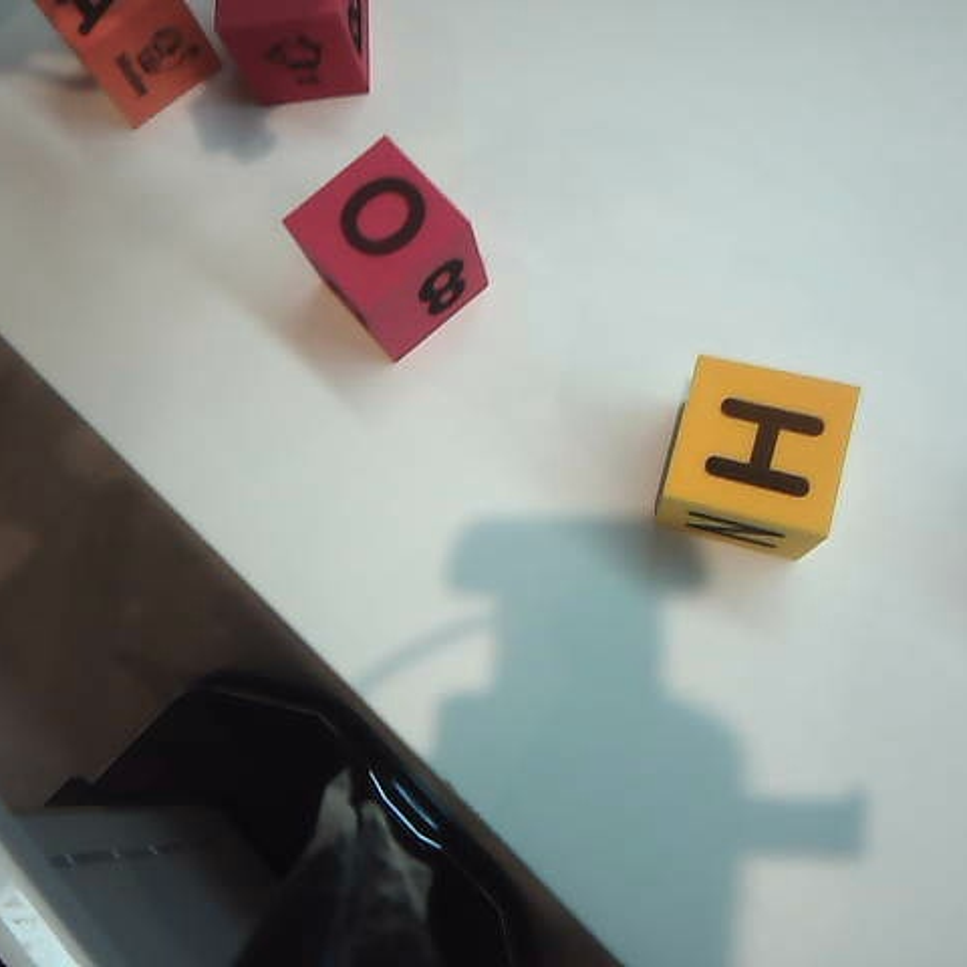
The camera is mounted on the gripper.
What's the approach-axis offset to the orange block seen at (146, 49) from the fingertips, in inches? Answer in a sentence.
The orange block seen at (146, 49) lies ahead of the gripper tips, along the gripper axis, by 13.6 in.
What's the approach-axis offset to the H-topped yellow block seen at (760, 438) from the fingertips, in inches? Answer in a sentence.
The H-topped yellow block seen at (760, 438) lies ahead of the gripper tips, along the gripper axis, by 7.4 in.
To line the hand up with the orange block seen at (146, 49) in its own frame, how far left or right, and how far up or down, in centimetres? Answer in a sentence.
Aligning the claw with the orange block seen at (146, 49) in the tool frame takes 11.8 cm left and 3.6 cm up.
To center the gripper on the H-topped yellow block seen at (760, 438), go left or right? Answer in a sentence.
The lateral correction needed for the H-topped yellow block seen at (760, 438) is to the right.
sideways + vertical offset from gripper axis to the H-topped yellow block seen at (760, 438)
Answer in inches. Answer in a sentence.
To center the H-topped yellow block seen at (760, 438) on the tool axis, the gripper moves 4.1 in right and 2.2 in down.
